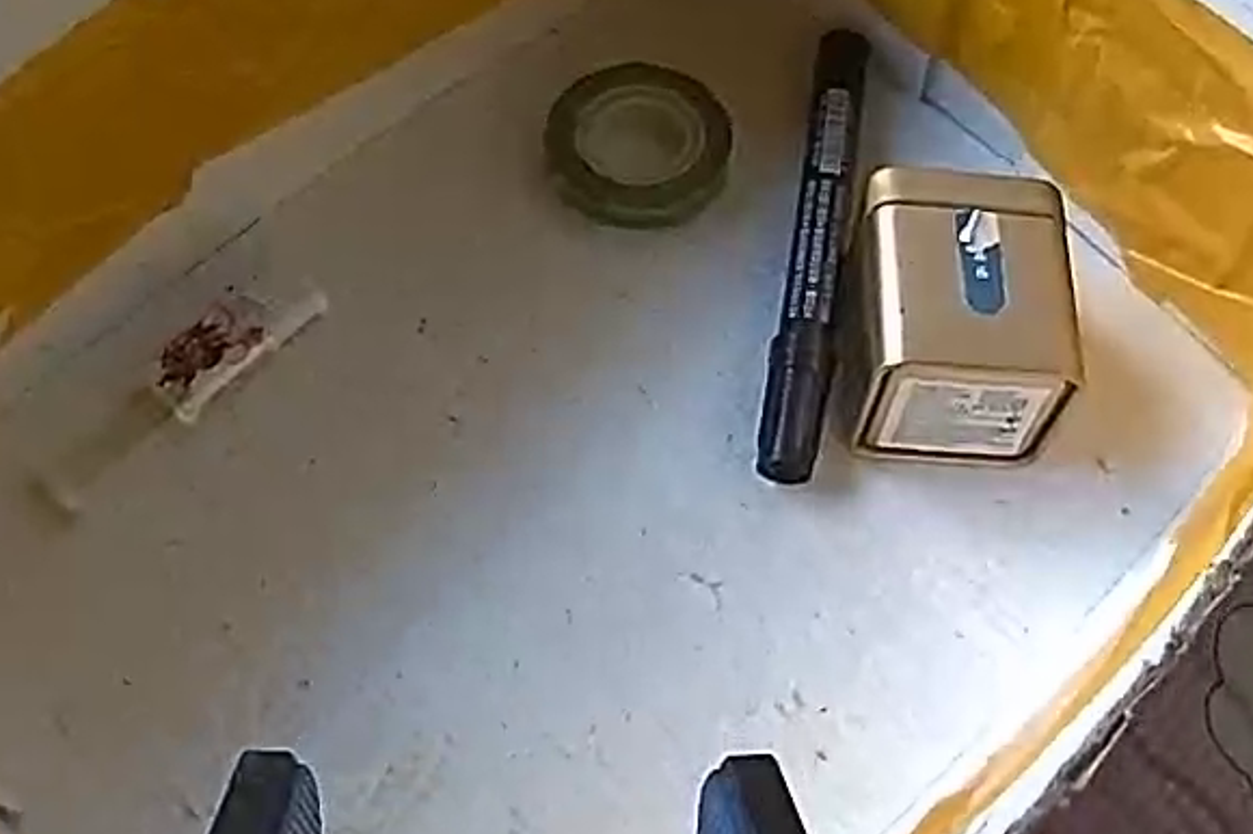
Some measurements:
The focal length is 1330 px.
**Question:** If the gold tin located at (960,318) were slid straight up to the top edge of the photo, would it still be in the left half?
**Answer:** No.

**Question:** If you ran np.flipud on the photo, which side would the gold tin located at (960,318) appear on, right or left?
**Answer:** Right.

